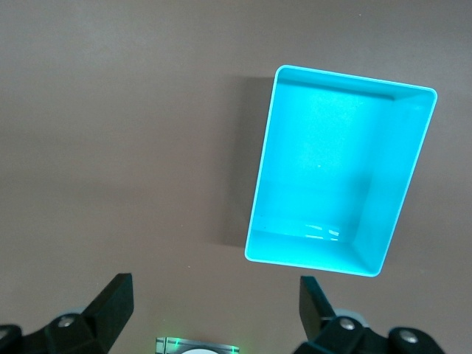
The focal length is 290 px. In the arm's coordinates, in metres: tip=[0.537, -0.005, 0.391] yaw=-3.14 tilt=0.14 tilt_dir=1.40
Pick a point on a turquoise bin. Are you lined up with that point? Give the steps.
Turquoise bin: pixel (343, 140)
Where the gripper would land: (234, 158)
Offset right in the image ≈ 0.204 m
Offset up in the image ≈ 0.034 m
Image right, in the arm's axes = (cos(yaw), sin(yaw)) = (cos(-3.14), sin(-3.14)) = (-1.000, -0.002)
Image up, in the arm's axes = (-sin(yaw), cos(yaw)) = (0.002, -1.000)
Move = offset right * image right + offset up * image up = 0.204 * (-1.000, -0.002) + 0.034 * (0.002, -1.000) = (-0.204, -0.034) m
Goal = tip + move = (0.537, -0.005) + (-0.204, -0.034) = (0.333, -0.039) m
Length of the move = sqrt((-0.204)^2 + (-0.034)^2) = 0.207 m
Lined up (within 0.02 m)? 0.207 >= 0.02, so no
